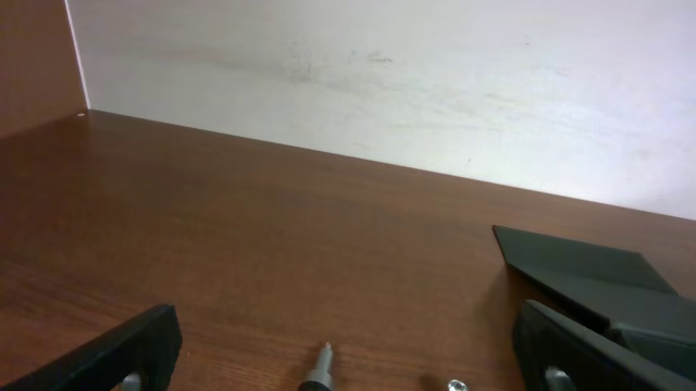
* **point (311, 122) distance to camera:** 24.1 in
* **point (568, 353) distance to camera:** 2.9 in
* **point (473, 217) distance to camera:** 20.1 in
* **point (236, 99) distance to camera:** 23.8 in
